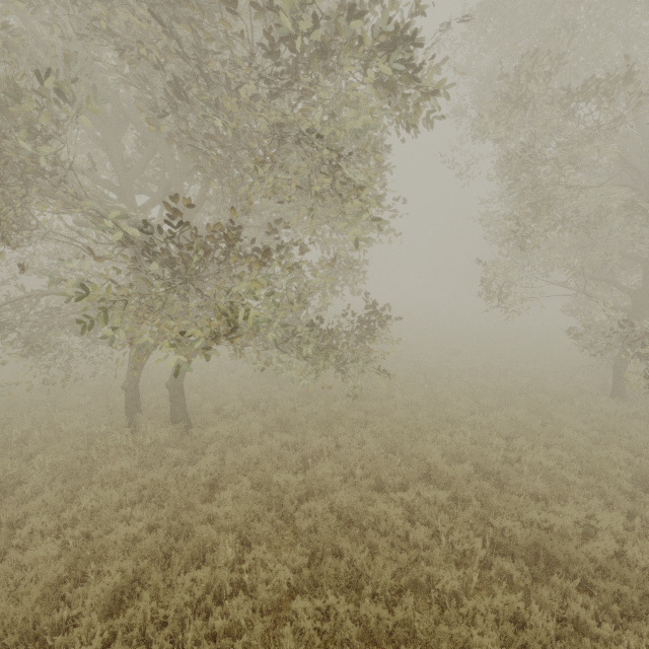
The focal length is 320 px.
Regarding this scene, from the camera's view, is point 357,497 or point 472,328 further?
point 472,328

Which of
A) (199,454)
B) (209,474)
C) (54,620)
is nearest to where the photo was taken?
(54,620)

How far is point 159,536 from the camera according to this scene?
5484mm

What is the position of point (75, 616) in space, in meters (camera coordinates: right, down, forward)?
(-3.29, 3.86, 4.29)

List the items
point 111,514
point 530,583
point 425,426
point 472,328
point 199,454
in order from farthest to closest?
point 472,328, point 425,426, point 199,454, point 111,514, point 530,583

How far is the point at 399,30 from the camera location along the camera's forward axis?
4699 mm

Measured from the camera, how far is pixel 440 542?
232 inches

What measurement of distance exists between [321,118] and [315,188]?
3.81 feet

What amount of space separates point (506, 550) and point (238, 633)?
457 centimetres

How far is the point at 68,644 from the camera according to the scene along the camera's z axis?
4.18 metres

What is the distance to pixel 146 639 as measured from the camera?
428 cm

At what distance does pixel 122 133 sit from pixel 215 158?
4.48m

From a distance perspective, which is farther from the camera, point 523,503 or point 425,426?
point 425,426

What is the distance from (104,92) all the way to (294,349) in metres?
7.66

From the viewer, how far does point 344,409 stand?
36.6 ft

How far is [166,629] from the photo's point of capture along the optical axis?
3.99m

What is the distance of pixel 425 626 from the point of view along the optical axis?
14.2 ft

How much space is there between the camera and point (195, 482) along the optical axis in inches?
282

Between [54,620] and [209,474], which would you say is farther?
[209,474]

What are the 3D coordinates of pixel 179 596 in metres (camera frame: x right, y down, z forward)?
(-1.95, 3.68, 4.39)

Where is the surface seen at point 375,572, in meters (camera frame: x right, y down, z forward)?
(0.77, 3.73, 4.89)

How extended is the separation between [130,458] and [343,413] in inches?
248
